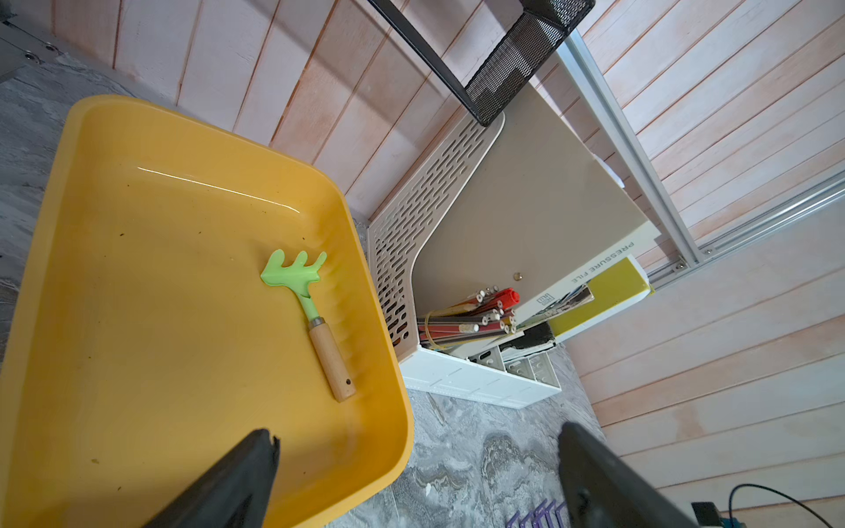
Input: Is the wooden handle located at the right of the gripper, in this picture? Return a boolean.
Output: False
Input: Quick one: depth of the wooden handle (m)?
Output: 0.310 m
